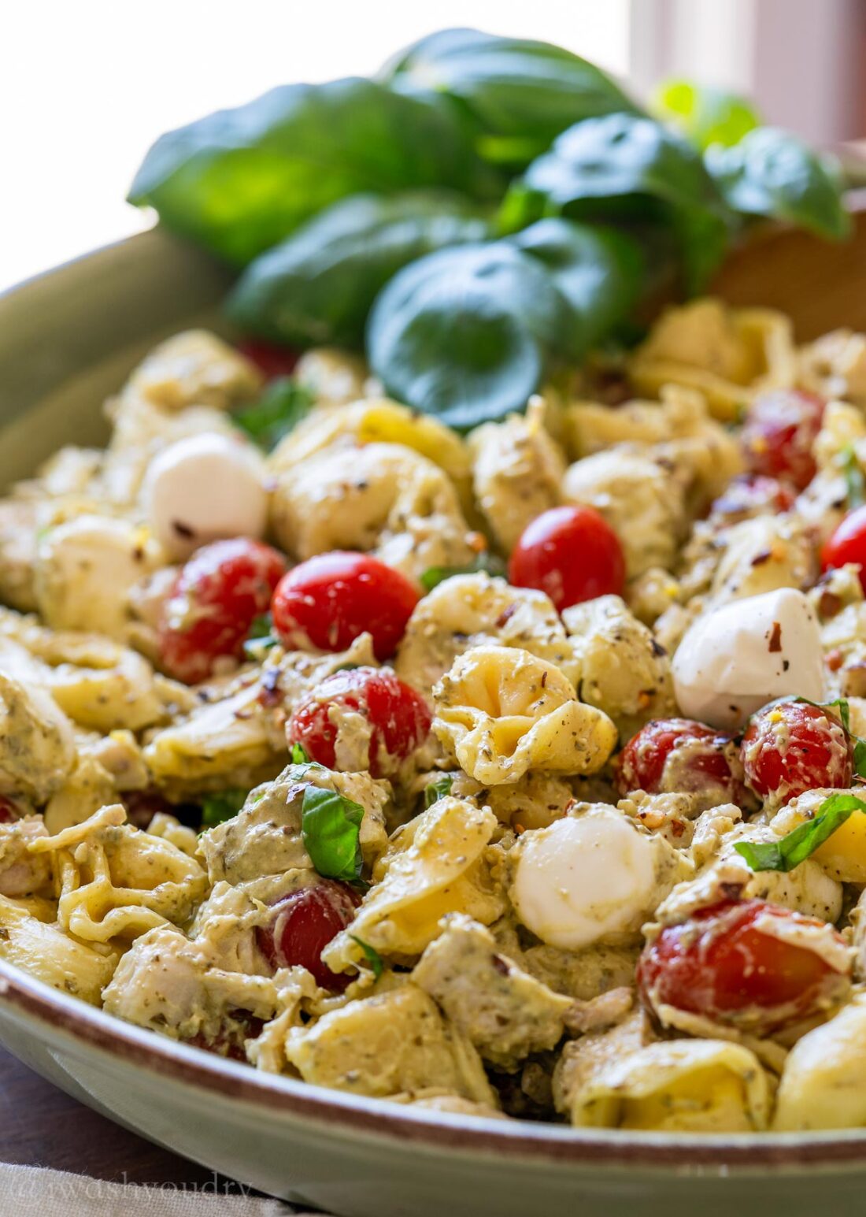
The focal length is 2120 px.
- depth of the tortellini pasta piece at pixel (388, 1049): 283 mm.
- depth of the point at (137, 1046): 262 mm.
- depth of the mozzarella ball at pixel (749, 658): 325 mm.
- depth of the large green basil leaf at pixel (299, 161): 488 mm.
